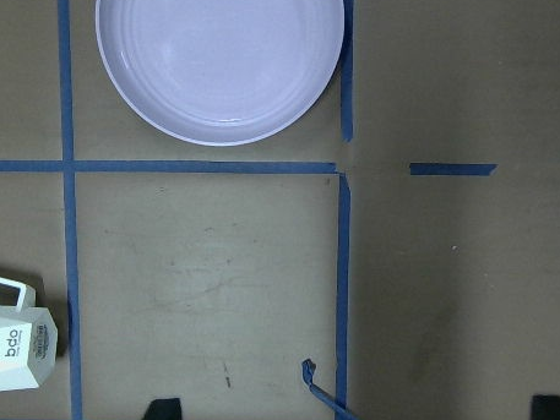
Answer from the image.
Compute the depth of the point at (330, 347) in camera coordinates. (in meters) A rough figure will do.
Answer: 0.51
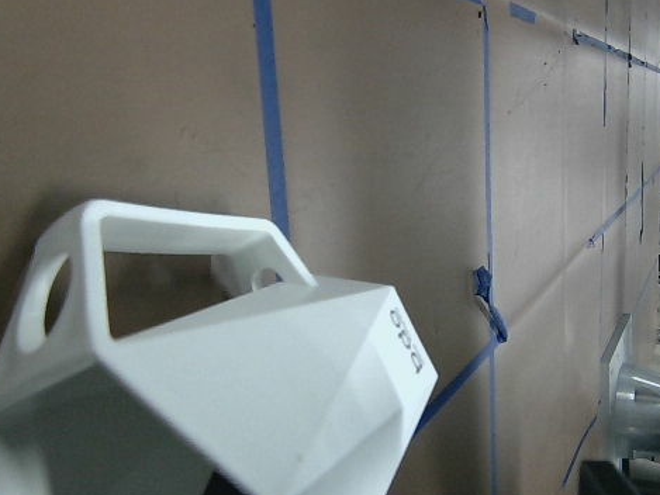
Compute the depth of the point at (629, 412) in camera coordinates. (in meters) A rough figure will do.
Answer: 0.95
